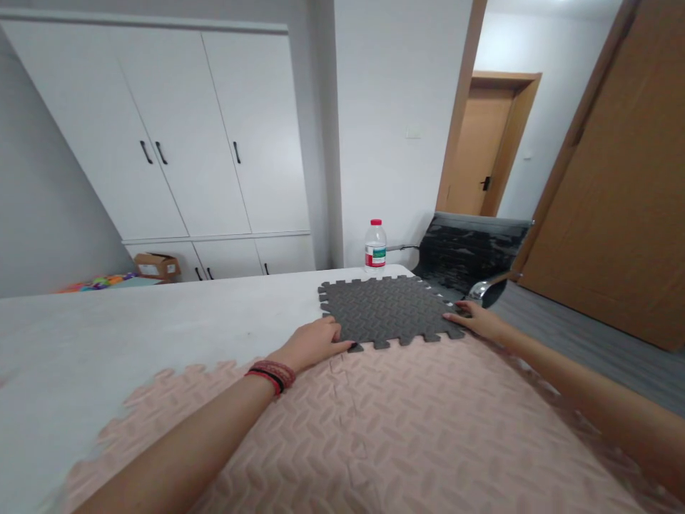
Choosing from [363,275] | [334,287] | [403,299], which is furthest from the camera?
[363,275]

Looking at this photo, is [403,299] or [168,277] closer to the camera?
[403,299]

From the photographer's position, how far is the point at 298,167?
3.975 feet

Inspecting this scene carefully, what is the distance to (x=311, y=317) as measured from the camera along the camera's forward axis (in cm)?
50.3

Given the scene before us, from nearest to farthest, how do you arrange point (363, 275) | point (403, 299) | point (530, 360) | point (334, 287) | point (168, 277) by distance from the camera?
point (530, 360), point (403, 299), point (334, 287), point (363, 275), point (168, 277)

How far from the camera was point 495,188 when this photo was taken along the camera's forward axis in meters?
3.111

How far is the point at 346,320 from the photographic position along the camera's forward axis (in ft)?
1.546

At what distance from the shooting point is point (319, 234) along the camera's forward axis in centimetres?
217.3

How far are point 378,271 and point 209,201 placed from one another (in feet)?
3.708

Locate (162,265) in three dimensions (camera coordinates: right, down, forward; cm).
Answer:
(-102.5, 6.4, 123.8)

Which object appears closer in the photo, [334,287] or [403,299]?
[403,299]

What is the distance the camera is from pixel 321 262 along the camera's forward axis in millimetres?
2354

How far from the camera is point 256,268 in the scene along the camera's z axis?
5.141 feet

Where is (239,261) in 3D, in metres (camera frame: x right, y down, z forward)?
(-0.719, 0.043, 1.532)

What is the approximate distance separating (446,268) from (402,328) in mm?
917

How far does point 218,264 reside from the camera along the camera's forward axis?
1.521m

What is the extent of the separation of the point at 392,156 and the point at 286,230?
81.0cm

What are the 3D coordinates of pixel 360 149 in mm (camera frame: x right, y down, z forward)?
(89, -710, 1096)

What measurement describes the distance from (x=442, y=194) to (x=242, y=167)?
1.205 meters

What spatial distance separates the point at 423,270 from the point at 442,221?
400 millimetres

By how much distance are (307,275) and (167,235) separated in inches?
45.55

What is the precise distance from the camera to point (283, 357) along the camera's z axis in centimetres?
31.6
